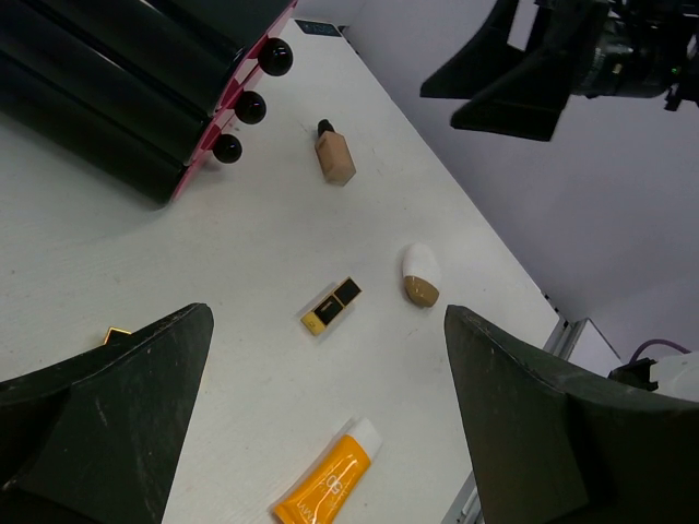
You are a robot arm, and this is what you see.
Q1. Need depth of the spot at pixel (383, 44) from the camera. Measure in inches.
A1. That's 33 in.

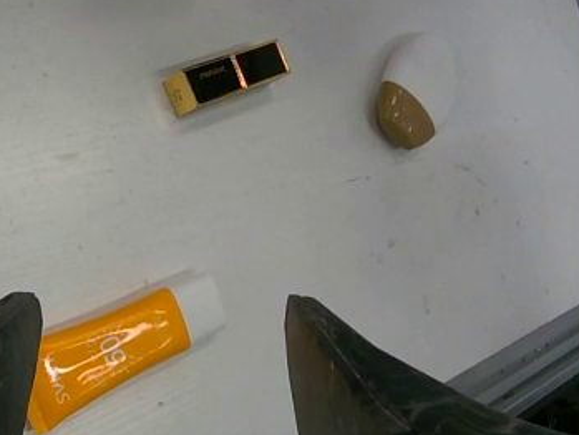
Q2. Need depth of the spot at pixel (253, 55) from the camera. Measure in inches.
A2. That's 15 in.

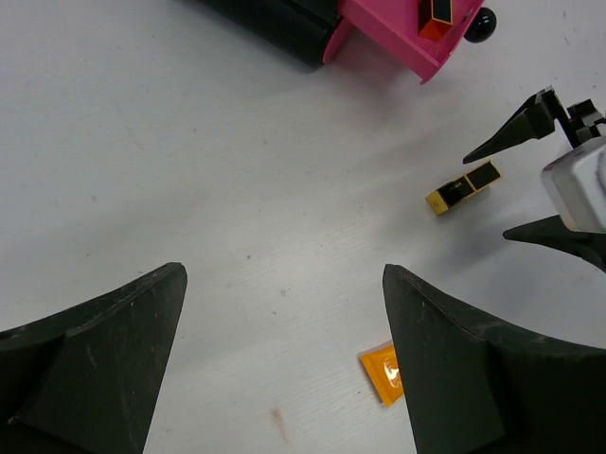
Q3. Need depth of the spot at pixel (21, 287) from the camera. Measure in inches.
A3. That's 12 in.

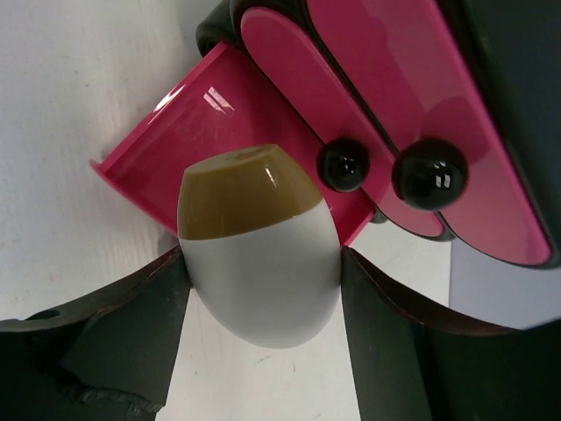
Q4. Need depth of the spot at pixel (256, 132) from the camera. Measure in inches.
A4. That's 10 in.

